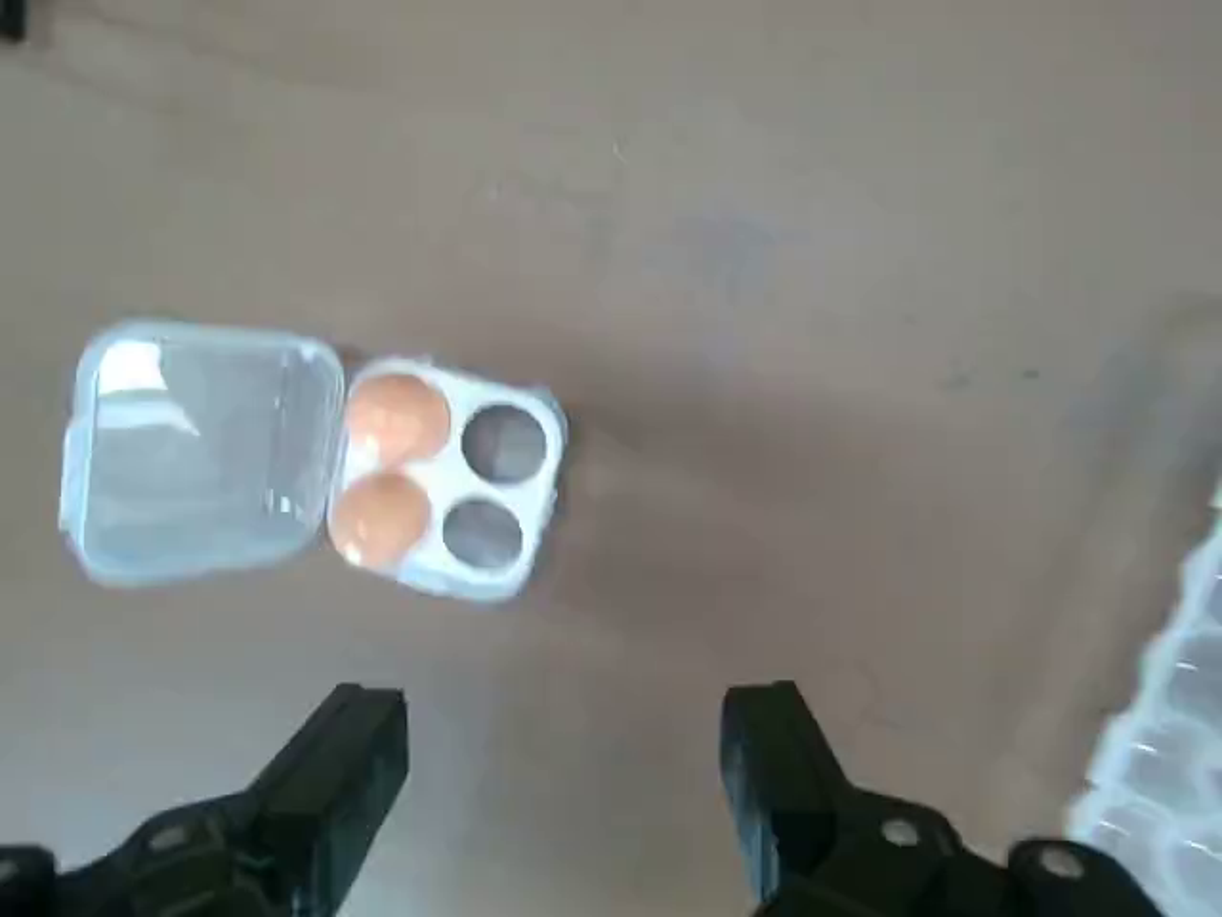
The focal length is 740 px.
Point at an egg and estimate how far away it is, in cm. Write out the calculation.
Pixel: (379, 516)
Opposite edges: (342, 554), (415, 482)
Size in the image = sqrt((415 - 342)^2 + (554 - 482)^2) = 103 px
True size ≈ 4.6 cm
Distance from the camera = focal length * true size / size in the image = 740 * 4.6 / 103 = 33.0 cm
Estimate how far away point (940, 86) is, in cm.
32.3
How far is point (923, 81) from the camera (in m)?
0.32
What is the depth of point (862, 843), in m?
0.09
